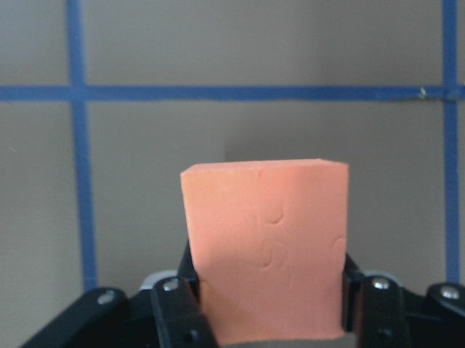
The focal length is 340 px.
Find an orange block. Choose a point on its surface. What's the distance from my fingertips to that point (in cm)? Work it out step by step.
Where the fingertips would meet: pixel (262, 255), depth ≈ 15.9 cm
Orange block: pixel (267, 220), depth ≈ 12.3 cm
Forward = object depth - fingertip depth = 12.3 - 15.9 = -3.6 cm
Right of the fingertips ≈ -0.1 cm
Down from the fingertips ≈ -2.1 cm
Total distance = √(forward² + right² + down²) = √((-3.6)² + (-0.1)² + (-2.1)²) = 4.2 cm
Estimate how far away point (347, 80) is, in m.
0.228
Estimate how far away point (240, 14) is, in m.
0.225
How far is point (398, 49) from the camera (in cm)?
22.9
